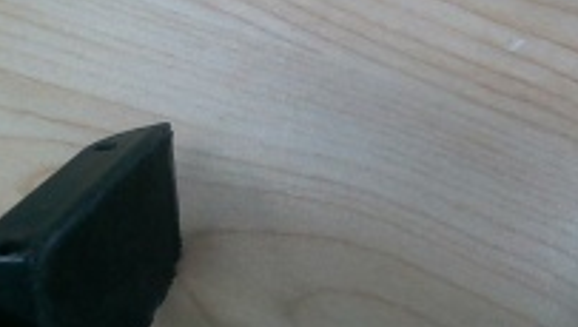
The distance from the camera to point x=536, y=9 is 4.6 inches.
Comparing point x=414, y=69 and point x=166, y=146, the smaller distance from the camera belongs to point x=166, y=146.
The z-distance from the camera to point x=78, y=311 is 2.7 inches.
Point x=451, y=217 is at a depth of 4.0 inches.
